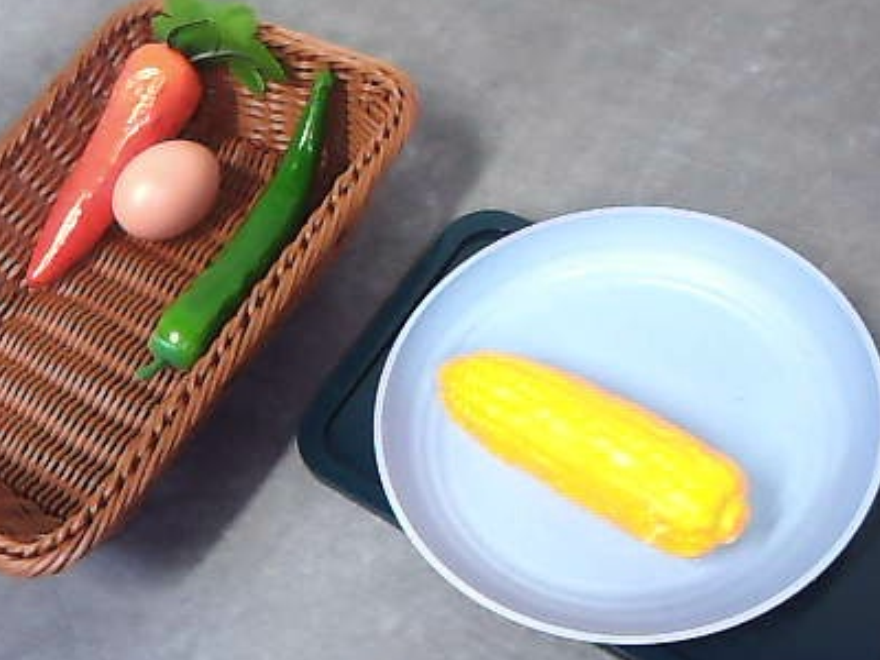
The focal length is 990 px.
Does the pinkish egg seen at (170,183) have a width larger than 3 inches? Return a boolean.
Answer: false
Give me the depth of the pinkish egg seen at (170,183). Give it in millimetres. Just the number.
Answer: 488
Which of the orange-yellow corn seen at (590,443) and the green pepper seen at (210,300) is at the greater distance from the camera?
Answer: green pepper
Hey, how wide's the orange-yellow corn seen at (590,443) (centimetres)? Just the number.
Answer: 4.2
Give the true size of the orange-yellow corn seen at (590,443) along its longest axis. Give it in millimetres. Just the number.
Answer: 136
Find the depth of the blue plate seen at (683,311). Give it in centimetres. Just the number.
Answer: 43.6
